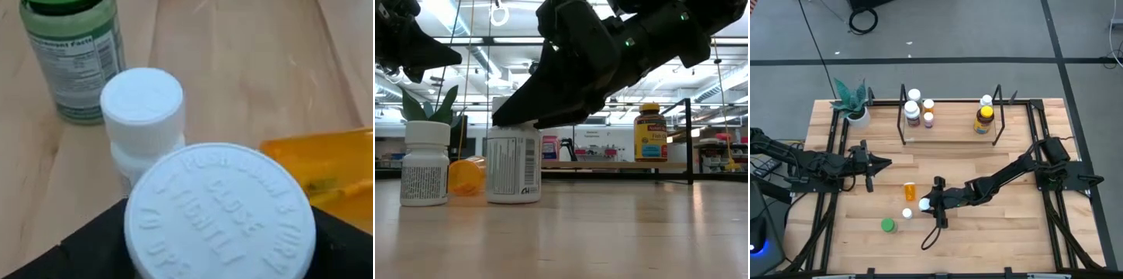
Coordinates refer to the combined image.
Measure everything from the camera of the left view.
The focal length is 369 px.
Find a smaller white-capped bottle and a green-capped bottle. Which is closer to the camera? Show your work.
Smaller white-capped bottle: at (144, 113), depth ≈ 14.2 cm
Green-capped bottle: at (65, 35), depth ≈ 17.8 cm
Compare the depths: 14.2 < 17.8
Answer: smaller white-capped bottle
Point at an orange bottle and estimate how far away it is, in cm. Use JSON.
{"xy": [347, 170], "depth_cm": 16.6}
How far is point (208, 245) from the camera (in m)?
0.07
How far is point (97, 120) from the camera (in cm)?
22.3
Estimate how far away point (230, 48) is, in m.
0.27
